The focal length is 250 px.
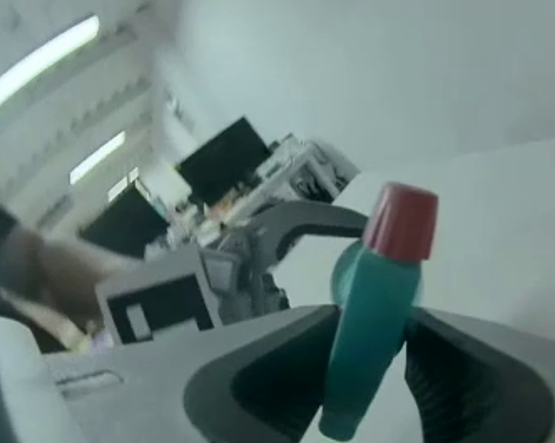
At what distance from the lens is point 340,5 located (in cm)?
92.9

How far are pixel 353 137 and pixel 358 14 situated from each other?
31.33 inches

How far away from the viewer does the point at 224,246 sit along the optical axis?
0.180 meters

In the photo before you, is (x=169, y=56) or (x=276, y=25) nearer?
(x=276, y=25)

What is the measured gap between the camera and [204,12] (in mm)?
1660

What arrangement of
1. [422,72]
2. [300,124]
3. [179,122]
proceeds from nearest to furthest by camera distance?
[422,72] < [300,124] < [179,122]

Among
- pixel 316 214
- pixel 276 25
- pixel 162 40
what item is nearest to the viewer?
pixel 316 214

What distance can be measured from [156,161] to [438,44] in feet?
18.067

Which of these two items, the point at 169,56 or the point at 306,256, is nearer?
the point at 306,256

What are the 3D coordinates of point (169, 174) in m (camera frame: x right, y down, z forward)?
(-2.220, -0.881, 5.282)

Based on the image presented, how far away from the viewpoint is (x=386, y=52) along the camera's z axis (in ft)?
3.100

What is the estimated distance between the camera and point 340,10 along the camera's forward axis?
0.947 metres

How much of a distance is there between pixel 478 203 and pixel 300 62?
1.443 meters

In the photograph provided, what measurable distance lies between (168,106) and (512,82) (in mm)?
3497

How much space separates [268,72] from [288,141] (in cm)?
52.2

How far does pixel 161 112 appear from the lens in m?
3.480

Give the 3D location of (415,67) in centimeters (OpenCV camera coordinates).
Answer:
(59.1, -70.8, 89.6)

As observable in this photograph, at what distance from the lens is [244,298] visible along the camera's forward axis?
0.184 metres

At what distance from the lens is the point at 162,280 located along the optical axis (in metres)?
0.149

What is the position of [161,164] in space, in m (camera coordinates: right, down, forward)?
(-2.411, -1.072, 5.254)

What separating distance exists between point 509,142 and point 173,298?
1.337 metres

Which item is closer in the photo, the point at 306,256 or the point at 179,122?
the point at 306,256

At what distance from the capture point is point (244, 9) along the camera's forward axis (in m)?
1.364
